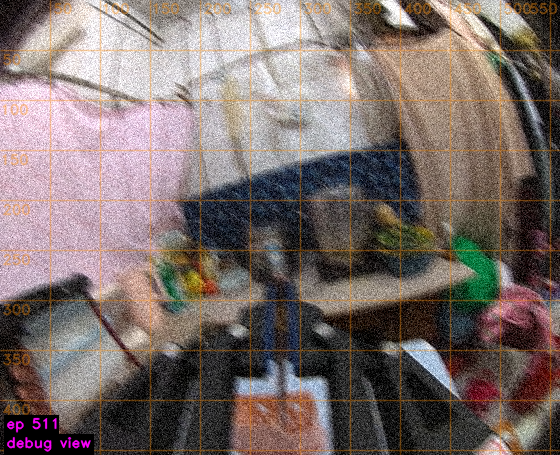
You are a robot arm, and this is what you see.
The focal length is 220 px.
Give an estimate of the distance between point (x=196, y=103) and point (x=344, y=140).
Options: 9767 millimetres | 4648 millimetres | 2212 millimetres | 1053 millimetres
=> 1053 millimetres
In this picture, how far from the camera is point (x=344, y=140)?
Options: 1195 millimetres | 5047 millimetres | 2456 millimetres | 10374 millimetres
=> 1195 millimetres
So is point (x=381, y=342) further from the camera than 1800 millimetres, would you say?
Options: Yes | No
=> No
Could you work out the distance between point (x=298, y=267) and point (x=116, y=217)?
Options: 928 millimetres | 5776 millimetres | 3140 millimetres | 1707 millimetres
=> 928 millimetres
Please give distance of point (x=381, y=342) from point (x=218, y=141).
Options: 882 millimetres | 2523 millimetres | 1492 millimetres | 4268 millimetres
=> 1492 millimetres
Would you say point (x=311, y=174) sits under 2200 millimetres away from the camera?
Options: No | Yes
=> Yes
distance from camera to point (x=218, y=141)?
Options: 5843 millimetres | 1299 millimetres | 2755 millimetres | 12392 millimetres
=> 1299 millimetres
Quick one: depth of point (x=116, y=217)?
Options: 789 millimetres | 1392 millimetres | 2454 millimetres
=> 789 millimetres
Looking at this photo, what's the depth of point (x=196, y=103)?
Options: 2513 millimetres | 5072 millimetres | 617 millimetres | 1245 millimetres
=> 1245 millimetres
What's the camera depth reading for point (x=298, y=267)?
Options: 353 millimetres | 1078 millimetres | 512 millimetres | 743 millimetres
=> 1078 millimetres
